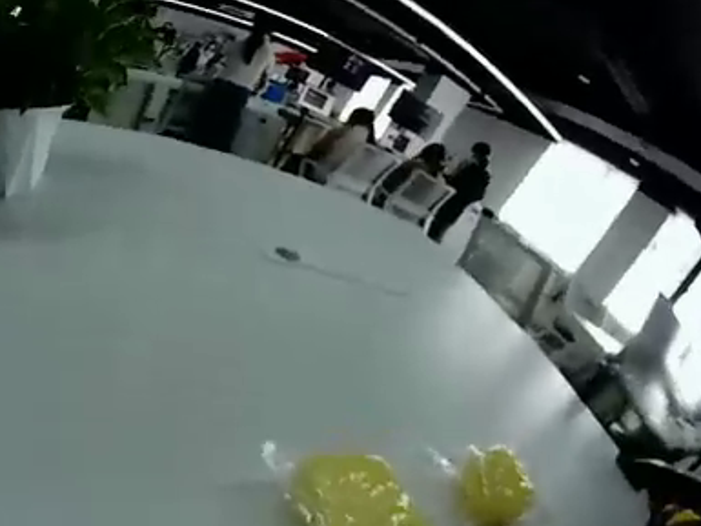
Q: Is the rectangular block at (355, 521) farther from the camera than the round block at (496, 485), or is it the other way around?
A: the round block
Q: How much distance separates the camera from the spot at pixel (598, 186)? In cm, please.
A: 352.6 cm
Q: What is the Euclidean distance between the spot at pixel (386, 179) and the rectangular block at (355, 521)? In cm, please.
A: 269.7 cm
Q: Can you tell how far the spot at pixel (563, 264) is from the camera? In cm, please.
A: 367.7 cm
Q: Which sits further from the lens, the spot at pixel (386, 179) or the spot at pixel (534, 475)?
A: the spot at pixel (386, 179)
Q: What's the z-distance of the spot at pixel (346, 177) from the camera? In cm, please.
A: 255.1 cm
